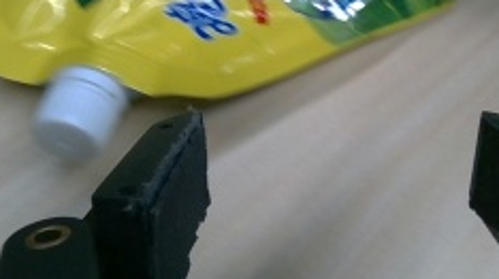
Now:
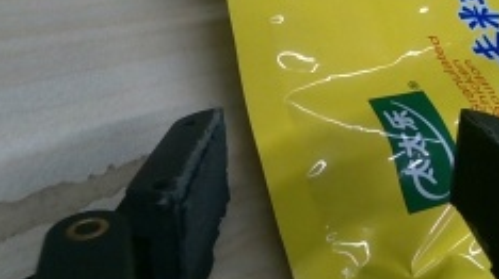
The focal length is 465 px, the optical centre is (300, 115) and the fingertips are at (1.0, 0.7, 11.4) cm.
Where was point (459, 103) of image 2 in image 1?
out of view
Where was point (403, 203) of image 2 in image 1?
[73, 4]
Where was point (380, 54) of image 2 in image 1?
out of view
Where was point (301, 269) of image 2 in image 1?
out of view
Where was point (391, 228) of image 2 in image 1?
[67, 23]
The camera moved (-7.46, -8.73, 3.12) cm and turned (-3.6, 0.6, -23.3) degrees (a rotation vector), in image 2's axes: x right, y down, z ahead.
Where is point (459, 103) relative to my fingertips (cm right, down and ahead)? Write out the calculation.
In image 1: out of view, so can't triangulate
Depth by eye ≈ 12.2 cm
Right of the camera = (x - centre x) * depth / focal length = (459 - 300) * 12.2 / 465 = 4.2 cm
Down from the camera = (y - centre y) * depth / focal length = (103 - 115) * 12.2 / 465 = -0.3 cm
Offset = (right, down, depth) - fingertips = (4.2, -0.3, 12.2) - (1.0, 0.7, 11.4) = (3.2, -1.0, 0.8) cm
Between the fingers? maybe
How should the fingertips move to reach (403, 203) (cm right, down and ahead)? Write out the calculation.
In image 1: (73, 4)
Lens distortion: small
With the camera's turn undone = (73, 4) rotated by (3.6, -0.6, 23.3) degrees = (132, -112)
Disparity in y = -112 - 203 = -315 px
Pixels from centre = -112 - 115 = -227 px
Depth = (focal length * move down - pixels from centre * move ahead) / disparity = (465 * (-8.73) - (-227) * 3.12) / (-315) = (-4059.45 - (-708.24)) / (-315) = -3351.21 / (-315) = 10.6 cm
Right of the camera = (x - centre x) * depth / focal length = (403 - 300) * 10.6 / 465 = 2.3 cm
Down from the camera = (y - centre y) * depth / focal length = (203 - 115) * 10.6 / 465 = 2.0 cm
Offset = (right, down, depth) - fingertips = (2.3, 2.0, 10.6) - (1.0, 0.7, 11.4) = (1.3, 1.3, -0.8) cm
Between the fingers? yes
